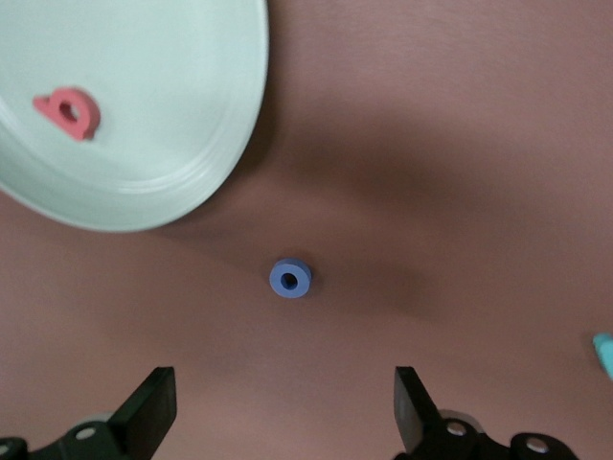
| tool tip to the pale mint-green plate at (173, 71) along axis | 35 millimeters |
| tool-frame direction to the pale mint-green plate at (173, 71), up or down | up |
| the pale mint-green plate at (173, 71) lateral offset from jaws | 58 millimeters to the left |
